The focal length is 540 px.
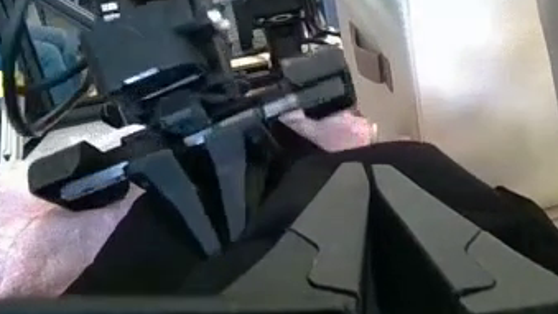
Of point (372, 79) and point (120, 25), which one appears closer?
point (120, 25)

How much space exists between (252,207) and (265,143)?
0.04 meters

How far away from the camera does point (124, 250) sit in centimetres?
30.0

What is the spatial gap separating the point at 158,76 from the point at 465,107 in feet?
0.67

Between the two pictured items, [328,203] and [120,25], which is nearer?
[328,203]

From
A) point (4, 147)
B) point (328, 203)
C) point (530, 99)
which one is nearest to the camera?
point (328, 203)

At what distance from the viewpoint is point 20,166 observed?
1.510ft

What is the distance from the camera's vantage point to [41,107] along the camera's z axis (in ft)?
2.71

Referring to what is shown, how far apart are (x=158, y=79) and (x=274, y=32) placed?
497 millimetres

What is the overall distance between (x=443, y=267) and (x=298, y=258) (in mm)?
18

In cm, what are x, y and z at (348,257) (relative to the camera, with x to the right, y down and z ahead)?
(0.9, 1.3, 6.8)

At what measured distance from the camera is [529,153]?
370 mm

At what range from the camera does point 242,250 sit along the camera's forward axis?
0.887ft

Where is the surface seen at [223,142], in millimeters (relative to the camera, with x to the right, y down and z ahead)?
(-29, -8, 283)

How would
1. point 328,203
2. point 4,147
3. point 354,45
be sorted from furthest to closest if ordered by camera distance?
point 4,147 > point 354,45 > point 328,203

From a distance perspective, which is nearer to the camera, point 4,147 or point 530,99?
point 530,99

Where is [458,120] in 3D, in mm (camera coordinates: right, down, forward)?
(122, -25, 352)

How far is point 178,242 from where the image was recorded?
0.28m

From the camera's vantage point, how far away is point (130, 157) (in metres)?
0.29

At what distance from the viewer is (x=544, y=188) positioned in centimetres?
38.7

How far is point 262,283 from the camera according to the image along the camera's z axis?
6.3 centimetres

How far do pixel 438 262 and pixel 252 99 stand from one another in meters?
0.23

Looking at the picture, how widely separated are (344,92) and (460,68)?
8.8 cm
